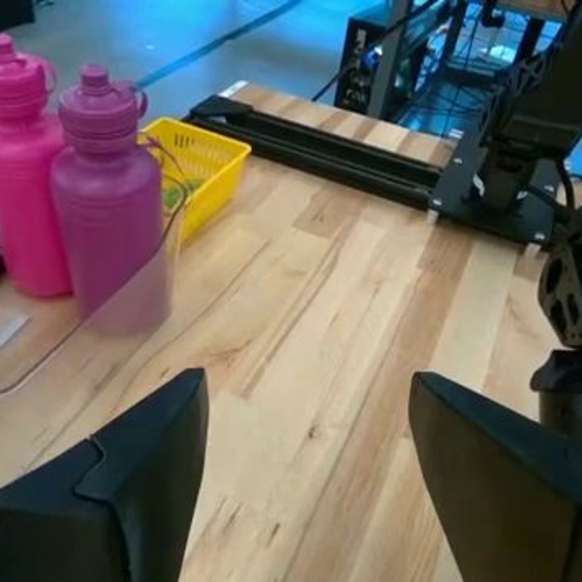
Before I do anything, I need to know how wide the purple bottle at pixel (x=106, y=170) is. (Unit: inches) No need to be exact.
Approximately 3 inches
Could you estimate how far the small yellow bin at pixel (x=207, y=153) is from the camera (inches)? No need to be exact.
Approximately 23 inches
